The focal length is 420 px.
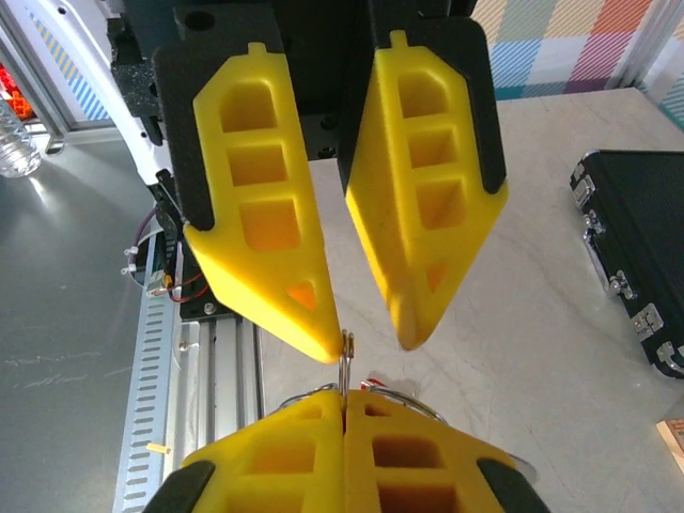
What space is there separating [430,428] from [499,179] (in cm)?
5.4

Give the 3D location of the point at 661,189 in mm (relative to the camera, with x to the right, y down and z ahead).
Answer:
(394, -83, 505)

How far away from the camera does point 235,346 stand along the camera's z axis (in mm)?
461

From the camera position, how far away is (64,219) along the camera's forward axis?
573 millimetres

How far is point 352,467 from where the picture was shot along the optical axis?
0.204 feet

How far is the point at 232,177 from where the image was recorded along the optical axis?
86mm

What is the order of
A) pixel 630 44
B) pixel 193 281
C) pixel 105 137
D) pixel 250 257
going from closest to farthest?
pixel 250 257
pixel 193 281
pixel 105 137
pixel 630 44

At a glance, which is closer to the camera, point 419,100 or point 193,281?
point 419,100

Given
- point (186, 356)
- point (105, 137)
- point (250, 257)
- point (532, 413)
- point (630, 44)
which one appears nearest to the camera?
point (250, 257)

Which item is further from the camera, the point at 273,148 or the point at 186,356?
the point at 186,356

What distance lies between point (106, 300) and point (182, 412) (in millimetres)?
175

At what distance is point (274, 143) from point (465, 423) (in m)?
0.401

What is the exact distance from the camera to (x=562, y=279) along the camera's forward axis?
1.678ft

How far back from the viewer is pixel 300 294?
0.083m

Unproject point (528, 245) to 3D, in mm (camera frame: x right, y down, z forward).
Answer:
(249, -17, 544)

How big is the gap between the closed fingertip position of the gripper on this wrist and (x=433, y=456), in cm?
2.8

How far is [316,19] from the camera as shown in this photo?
102mm

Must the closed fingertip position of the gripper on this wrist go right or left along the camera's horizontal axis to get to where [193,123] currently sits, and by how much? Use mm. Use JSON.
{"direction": "left", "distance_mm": 30}

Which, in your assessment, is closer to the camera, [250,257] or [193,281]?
[250,257]

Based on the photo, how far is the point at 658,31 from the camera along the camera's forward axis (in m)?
0.727

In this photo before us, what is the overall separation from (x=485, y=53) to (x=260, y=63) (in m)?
0.051

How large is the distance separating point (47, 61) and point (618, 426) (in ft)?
2.854

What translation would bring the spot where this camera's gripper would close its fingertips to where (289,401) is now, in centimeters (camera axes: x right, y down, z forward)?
(-5.0, 11.0, 33.2)

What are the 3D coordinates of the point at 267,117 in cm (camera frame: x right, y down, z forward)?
(-1.5, -3.0, 9.0)

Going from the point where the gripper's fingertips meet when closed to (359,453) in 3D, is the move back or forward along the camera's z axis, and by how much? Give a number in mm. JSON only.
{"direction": "back", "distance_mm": 27}

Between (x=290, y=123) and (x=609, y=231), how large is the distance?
52.8 centimetres

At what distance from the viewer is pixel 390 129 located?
0.299 ft
